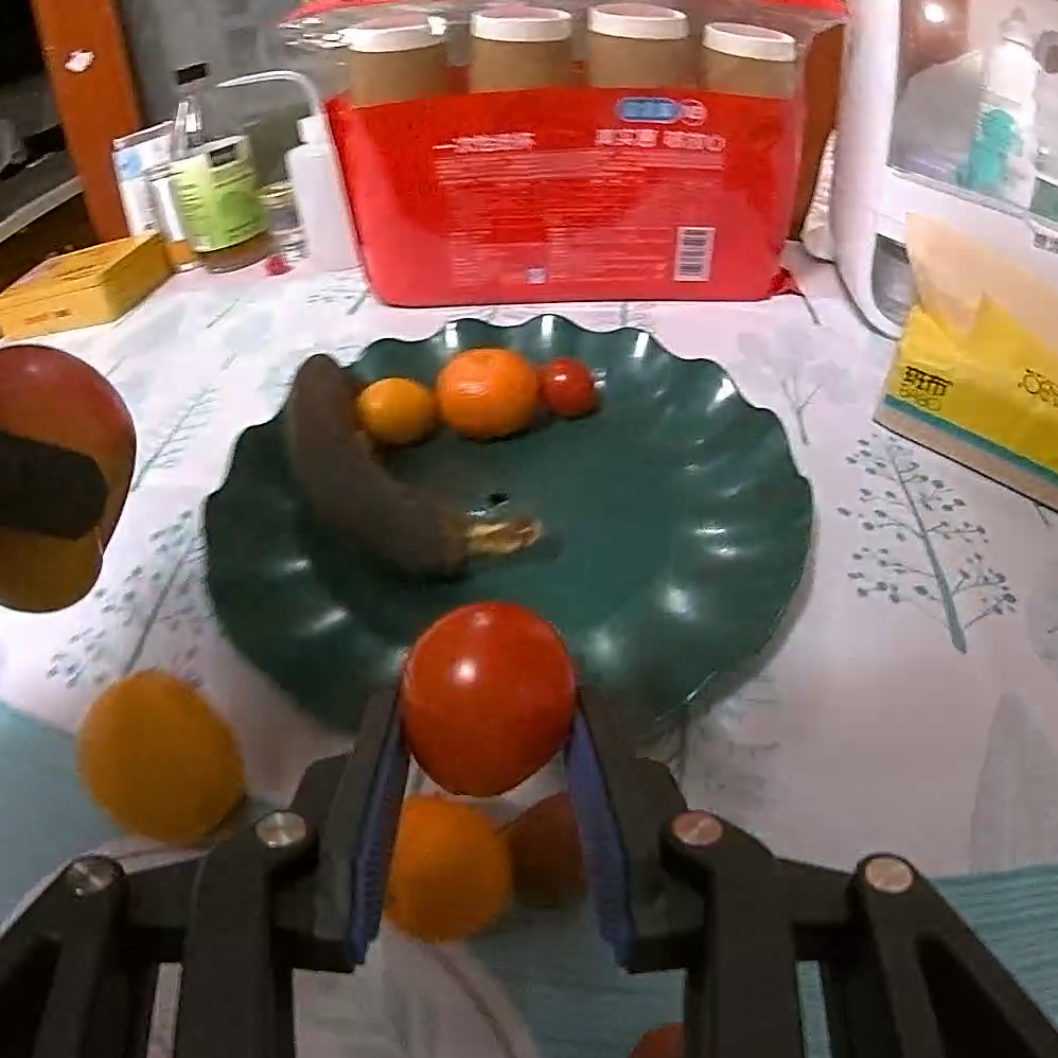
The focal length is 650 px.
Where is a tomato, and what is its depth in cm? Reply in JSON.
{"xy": [490, 699], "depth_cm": 10.2}
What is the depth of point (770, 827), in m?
0.168
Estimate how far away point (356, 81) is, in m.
0.292
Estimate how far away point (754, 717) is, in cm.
19.5
